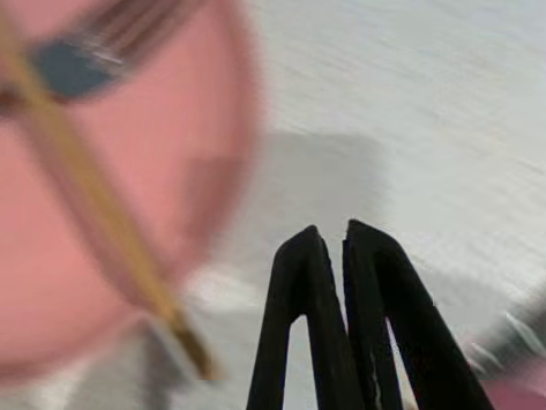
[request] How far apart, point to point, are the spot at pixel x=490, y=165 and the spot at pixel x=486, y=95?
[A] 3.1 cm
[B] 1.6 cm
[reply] [A] 3.1 cm
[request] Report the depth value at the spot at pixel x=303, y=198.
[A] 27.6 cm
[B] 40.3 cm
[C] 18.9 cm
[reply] [A] 27.6 cm
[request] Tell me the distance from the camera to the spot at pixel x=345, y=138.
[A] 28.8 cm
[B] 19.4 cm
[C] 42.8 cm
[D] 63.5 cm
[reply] [A] 28.8 cm
